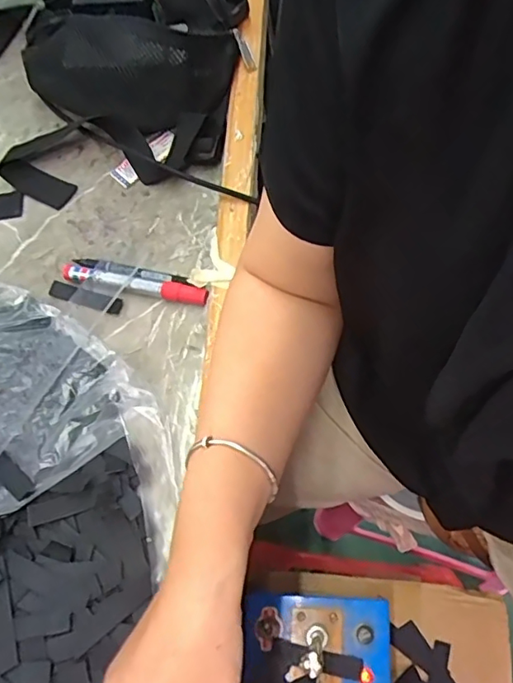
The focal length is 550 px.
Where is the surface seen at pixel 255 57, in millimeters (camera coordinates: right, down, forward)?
(-1, -299, 567)

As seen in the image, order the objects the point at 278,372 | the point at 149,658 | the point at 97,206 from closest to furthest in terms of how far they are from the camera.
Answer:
the point at 149,658
the point at 278,372
the point at 97,206

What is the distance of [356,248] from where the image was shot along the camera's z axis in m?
0.299

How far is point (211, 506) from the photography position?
1.047 ft

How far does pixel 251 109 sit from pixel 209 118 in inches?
1.70

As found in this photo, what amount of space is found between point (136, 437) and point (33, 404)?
3.58 inches

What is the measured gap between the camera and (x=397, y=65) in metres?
0.207

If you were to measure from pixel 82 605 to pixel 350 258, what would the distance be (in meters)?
0.304

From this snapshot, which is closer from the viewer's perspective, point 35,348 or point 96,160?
point 35,348

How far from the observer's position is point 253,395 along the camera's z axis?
35.3 centimetres

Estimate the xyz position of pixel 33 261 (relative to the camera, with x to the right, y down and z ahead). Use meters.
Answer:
(-0.210, -0.076, 0.531)

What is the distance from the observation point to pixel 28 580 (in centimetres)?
40.5

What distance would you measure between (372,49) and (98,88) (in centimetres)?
41.3

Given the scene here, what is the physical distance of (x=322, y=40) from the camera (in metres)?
0.224

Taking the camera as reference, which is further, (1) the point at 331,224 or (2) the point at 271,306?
(2) the point at 271,306

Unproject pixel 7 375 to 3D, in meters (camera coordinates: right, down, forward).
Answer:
(-0.207, 0.028, 0.475)

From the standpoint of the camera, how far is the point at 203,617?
296 millimetres

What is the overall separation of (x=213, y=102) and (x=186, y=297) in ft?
0.736

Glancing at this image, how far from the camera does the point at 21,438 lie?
0.448 metres

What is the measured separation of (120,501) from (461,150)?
342 millimetres

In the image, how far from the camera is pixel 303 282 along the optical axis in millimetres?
358

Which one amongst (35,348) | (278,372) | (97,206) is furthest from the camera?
(97,206)

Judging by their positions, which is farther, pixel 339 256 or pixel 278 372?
pixel 278 372
